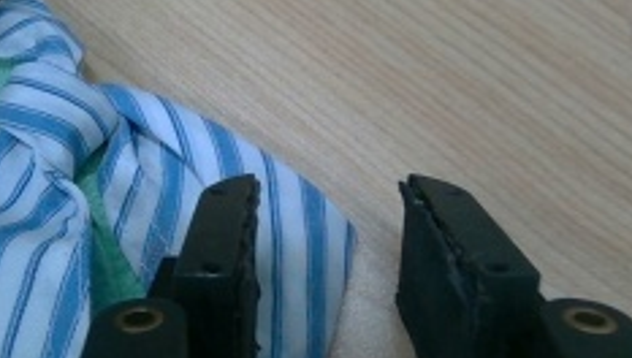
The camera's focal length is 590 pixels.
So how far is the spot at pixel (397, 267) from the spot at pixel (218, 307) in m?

Roughly 0.058m.

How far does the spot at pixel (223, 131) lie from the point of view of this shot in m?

Roughly 0.108m.

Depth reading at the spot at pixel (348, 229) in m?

Roughly 0.120m.

